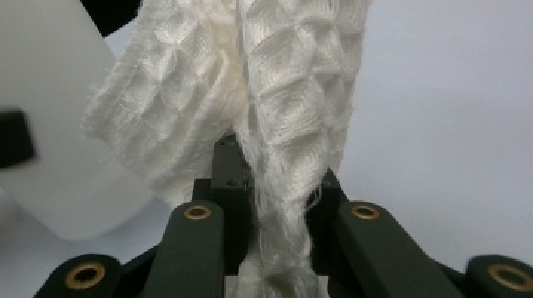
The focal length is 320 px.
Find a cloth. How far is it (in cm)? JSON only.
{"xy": [263, 97], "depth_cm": 7.8}
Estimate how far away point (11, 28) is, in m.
0.123
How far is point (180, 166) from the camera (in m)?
0.108
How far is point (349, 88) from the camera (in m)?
0.082
